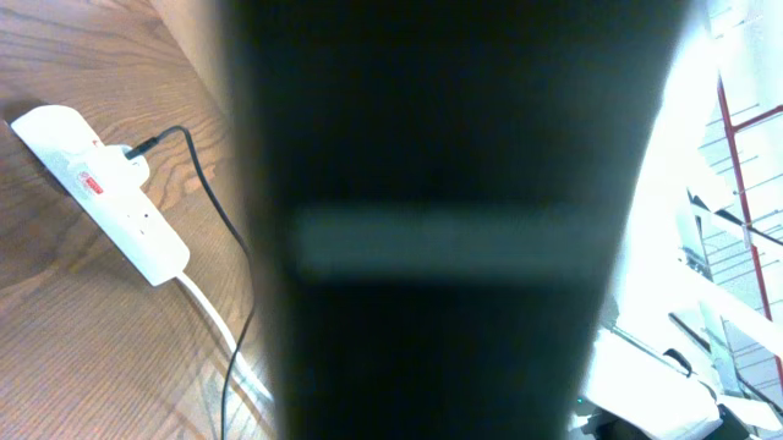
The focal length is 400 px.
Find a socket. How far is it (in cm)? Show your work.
Location: (102, 177)
Edges: (83, 208), (141, 156)
Size in pixels = sqrt((141 - 83)^2 + (208 - 156)^2) = 78 px
Physical size: about 7.6 cm
Depth = focal length * physical size / size in pixels = 400 * 7.6 / 78 = 39.0 cm
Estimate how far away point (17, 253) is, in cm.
32.4
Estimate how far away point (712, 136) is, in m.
2.585
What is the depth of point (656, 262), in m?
3.272
